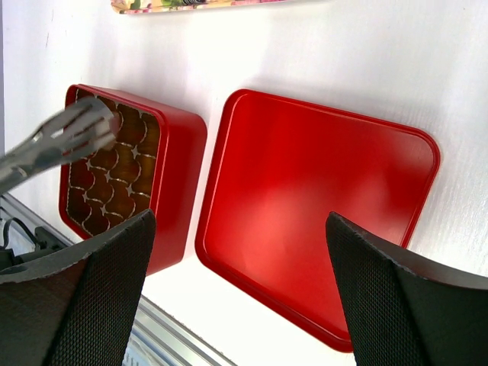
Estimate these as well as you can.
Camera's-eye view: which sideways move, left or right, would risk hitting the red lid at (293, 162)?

Right.

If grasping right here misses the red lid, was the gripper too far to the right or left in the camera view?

Left.

